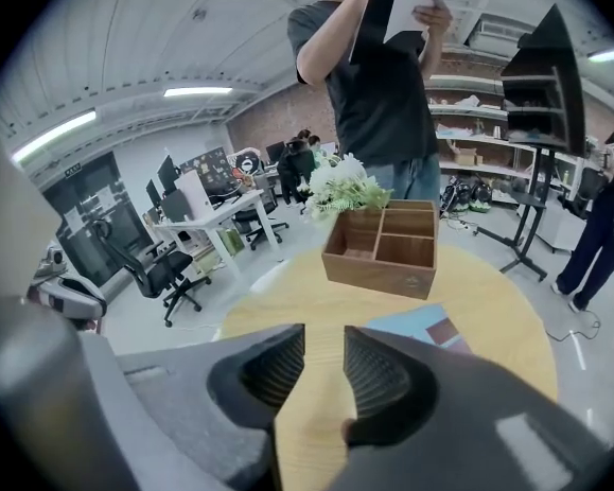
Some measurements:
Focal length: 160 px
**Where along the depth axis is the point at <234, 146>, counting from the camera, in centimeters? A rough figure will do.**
approx. 424 cm

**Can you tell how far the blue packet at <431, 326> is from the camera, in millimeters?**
approx. 169 mm

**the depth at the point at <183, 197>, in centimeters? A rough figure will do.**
approx. 98 cm

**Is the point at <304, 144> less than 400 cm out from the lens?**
yes

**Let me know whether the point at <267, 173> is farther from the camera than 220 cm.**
yes

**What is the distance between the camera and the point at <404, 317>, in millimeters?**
approx. 196 mm

